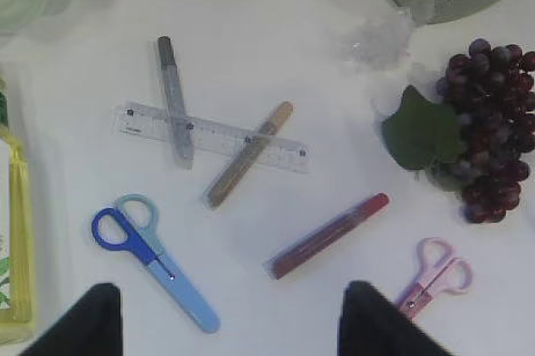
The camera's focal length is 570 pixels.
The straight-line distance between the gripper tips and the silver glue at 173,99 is 38.1 centimeters.
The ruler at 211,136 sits 36.1 centimeters from the gripper's fingertips.
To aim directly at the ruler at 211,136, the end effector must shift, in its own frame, down.
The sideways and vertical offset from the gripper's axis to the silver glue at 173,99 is 4.7 centimeters left and 4.5 centimeters down.
